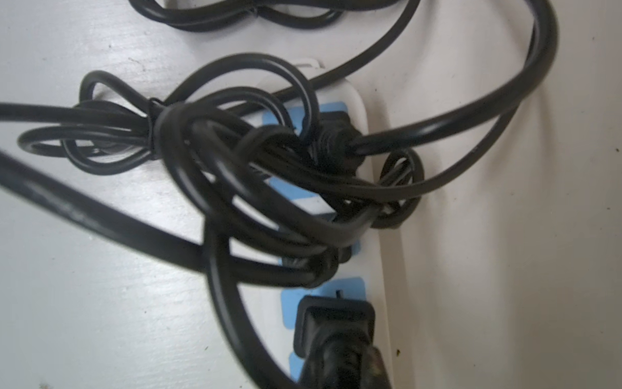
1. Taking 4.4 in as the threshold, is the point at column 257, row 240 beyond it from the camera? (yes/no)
no
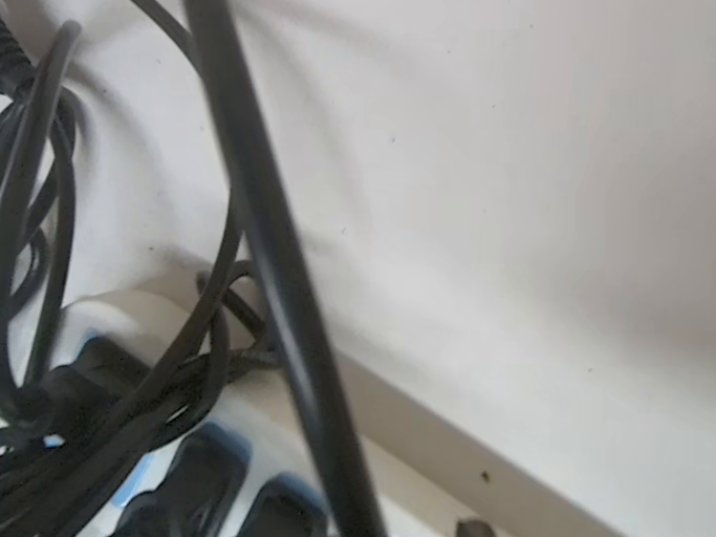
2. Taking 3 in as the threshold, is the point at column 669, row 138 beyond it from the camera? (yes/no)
yes
